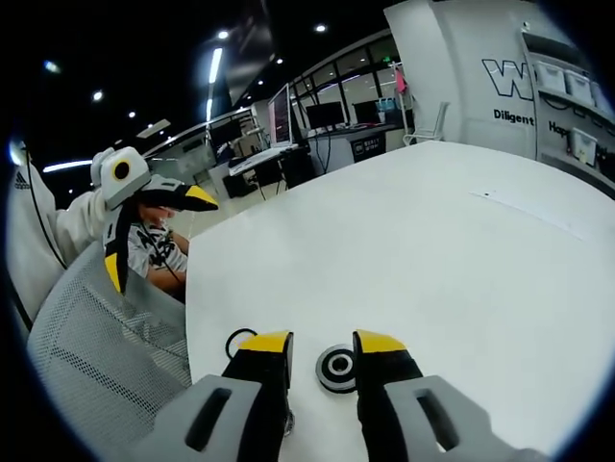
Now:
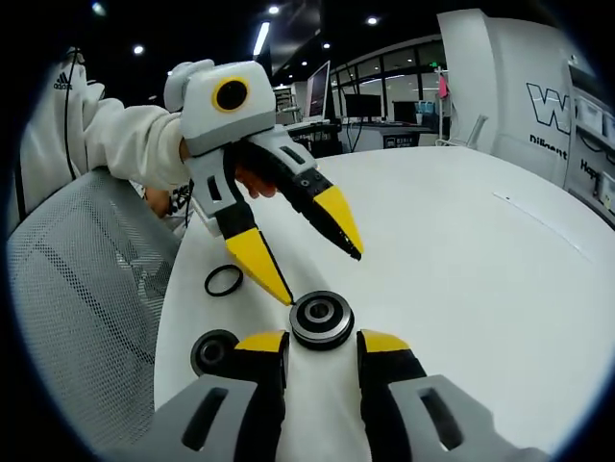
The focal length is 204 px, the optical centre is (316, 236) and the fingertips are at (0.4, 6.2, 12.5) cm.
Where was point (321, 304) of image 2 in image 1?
[342, 358]
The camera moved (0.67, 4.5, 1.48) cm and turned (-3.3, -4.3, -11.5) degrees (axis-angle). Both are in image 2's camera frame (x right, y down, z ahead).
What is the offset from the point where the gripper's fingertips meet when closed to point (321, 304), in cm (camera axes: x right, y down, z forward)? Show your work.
Match in image 1: (342, 358)
Lens distortion: too large to triangulate
Depth ≈ 13.3 cm
Right of the camera ≈ 0.3 cm
Down from the camera ≈ 4.6 cm
Offset = (right, down, depth) − fingertips = (0.3, 4.6, 13.3) − (0.4, 6.2, 12.5) = (-0.1, -1.6, 0.8) cm
Between the fingers? maybe
